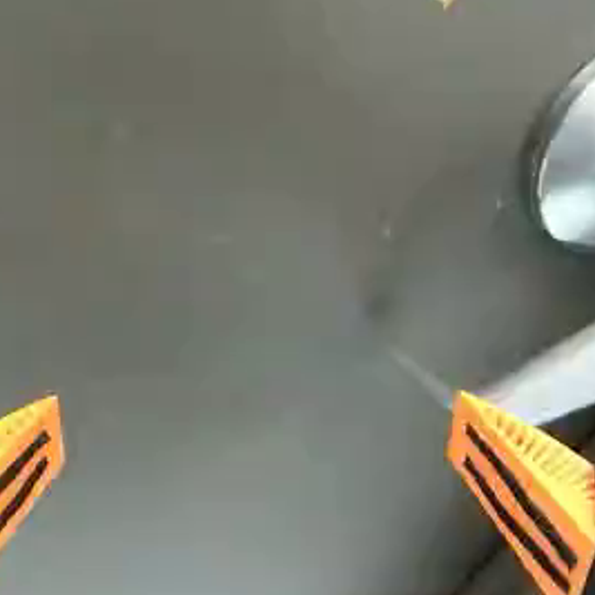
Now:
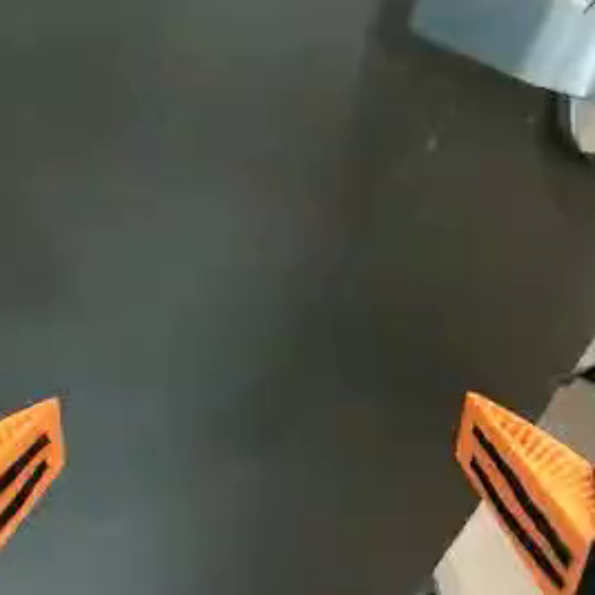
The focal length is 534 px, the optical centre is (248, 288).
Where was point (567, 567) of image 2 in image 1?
on the gripper
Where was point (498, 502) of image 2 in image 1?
on the gripper
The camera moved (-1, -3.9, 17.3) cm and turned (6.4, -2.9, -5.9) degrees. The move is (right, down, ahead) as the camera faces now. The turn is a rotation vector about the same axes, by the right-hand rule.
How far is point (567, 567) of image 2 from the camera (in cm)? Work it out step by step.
Same point in image 1: it moves with the camera, so can't triangulate
Estimated depth ~ 12.4 cm
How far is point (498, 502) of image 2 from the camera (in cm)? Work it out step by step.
Same point in image 1: it moves with the camera, so can't triangulate
Estimated depth ~ 15.9 cm
